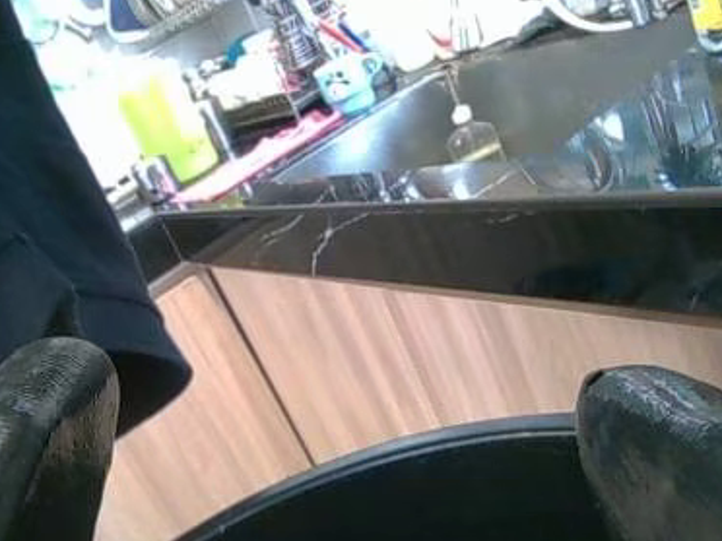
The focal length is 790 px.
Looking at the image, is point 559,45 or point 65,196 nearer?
point 65,196

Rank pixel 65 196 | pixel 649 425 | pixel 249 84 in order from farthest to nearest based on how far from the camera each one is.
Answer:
pixel 249 84 > pixel 65 196 > pixel 649 425

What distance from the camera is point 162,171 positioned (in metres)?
1.47

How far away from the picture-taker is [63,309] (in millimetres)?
233

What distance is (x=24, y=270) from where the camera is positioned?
0.757 ft

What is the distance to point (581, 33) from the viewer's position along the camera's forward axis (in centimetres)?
115.0

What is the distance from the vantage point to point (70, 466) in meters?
0.08

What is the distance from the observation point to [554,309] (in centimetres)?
68.7

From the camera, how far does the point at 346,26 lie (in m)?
1.54

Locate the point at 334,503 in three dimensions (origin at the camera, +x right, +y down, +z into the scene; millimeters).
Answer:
(-9, 81, 270)

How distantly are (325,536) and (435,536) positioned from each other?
0.04 meters

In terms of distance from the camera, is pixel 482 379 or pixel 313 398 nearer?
pixel 482 379

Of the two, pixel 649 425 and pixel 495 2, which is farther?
pixel 495 2

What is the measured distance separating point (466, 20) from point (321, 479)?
3.972 feet

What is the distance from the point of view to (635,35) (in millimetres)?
988

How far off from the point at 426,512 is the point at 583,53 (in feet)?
2.92

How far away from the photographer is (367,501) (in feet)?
0.88

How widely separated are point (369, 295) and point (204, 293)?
558mm

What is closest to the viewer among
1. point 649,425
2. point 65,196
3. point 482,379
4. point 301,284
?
point 649,425

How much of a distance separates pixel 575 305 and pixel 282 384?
0.82 metres

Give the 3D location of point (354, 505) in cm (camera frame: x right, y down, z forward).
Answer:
(-0.3, 8.2, 27.0)

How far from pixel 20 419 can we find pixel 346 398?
1.13 meters

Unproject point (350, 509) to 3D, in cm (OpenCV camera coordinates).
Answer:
(-0.4, 8.3, 27.0)
